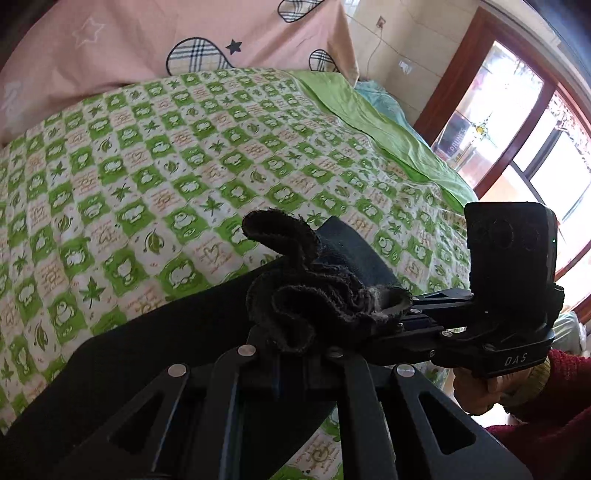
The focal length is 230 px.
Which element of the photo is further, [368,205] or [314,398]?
[368,205]

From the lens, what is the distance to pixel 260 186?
0.932 feet

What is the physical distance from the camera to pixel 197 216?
228mm

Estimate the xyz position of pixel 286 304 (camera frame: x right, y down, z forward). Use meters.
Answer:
(-0.002, 0.021, 0.084)

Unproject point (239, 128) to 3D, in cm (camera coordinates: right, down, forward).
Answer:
(-8.6, -20.1, 33.9)

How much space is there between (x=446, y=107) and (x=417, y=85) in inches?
11.52

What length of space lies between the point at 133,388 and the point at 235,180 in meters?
0.26

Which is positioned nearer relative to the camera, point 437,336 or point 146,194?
point 437,336

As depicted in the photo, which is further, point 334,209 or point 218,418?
point 334,209

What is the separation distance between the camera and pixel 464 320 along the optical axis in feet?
0.44

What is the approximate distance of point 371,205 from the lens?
31.3cm

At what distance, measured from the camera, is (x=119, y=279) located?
16.2 centimetres

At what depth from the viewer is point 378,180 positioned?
36.7cm

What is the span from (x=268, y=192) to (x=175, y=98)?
0.880 ft

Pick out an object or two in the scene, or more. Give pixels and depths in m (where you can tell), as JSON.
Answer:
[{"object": "pink quilt", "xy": [166, 37]}, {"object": "wood-framed window", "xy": [517, 147]}, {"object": "pants", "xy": [306, 302], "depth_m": 0.084}, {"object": "green-and-white patterned bedsheet", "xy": [166, 177], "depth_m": 0.247}]

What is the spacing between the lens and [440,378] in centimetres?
19.4

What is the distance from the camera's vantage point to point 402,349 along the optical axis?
96 millimetres

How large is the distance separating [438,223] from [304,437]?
38.7 centimetres
